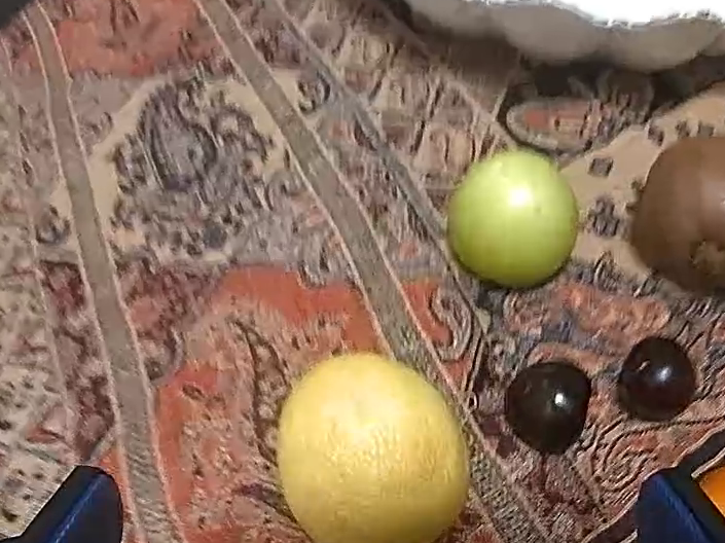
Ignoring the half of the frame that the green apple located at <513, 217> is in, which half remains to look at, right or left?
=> left
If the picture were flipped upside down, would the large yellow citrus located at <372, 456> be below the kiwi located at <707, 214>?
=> no
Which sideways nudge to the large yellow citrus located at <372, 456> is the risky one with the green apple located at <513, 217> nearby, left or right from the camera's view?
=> right
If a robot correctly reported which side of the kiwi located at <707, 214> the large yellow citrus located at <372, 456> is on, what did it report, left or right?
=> left
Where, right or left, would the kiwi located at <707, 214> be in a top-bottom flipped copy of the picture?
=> right
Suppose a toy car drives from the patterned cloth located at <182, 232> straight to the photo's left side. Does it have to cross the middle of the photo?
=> no
